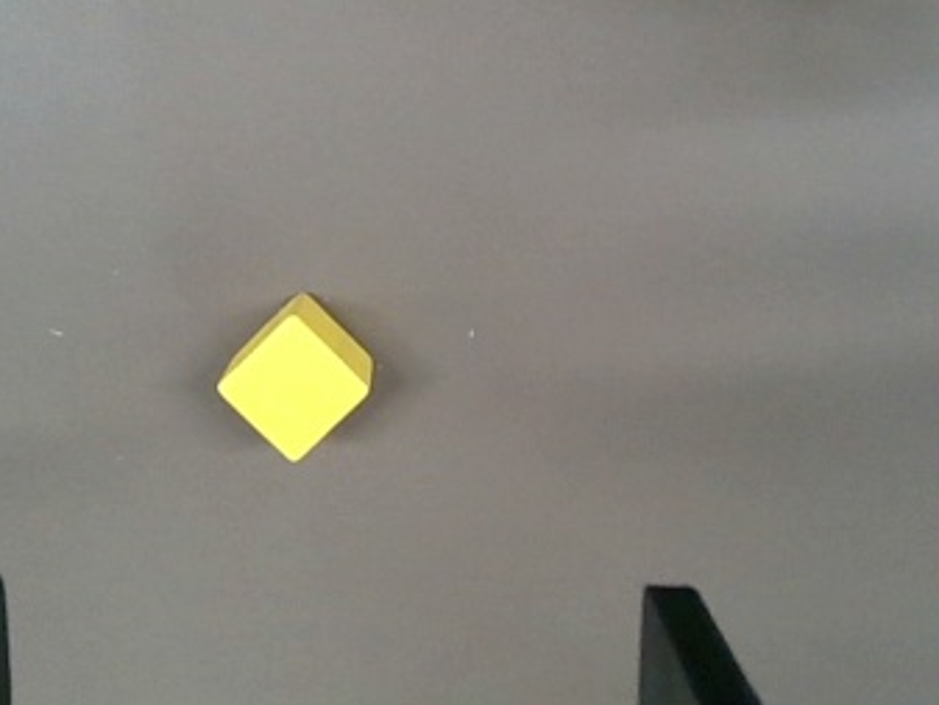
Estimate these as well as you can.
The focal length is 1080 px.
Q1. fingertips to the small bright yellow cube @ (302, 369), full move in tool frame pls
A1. Left: 0.031 meters; down: 0.039 meters; forward: 0.298 meters.

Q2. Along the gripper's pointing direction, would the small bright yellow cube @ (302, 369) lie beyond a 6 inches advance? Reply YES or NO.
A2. YES.

